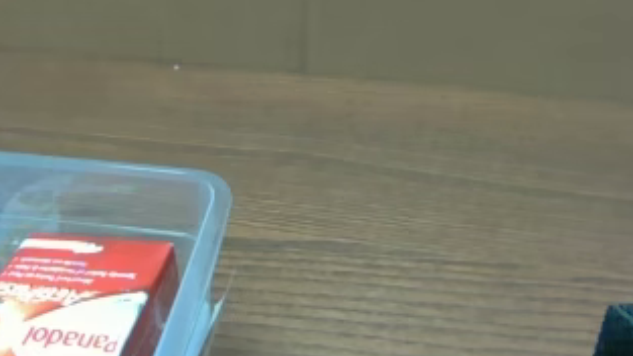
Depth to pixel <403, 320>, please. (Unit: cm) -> Relative to the camera, pixel <403, 320> sits at a depth of 36.8 cm.
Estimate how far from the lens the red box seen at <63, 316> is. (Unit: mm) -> From the viewpoint of this photo, the red box seen at <63, 316> is 253 mm away.
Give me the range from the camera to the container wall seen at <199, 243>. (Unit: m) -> Seen from the camera, the container wall seen at <199, 243> lies at a depth of 0.255 m.
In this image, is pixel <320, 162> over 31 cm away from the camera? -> yes
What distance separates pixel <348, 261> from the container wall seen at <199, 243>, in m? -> Pixel <348, 261> and the container wall seen at <199, 243> are 0.166 m apart.
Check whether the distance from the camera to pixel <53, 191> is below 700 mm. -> yes
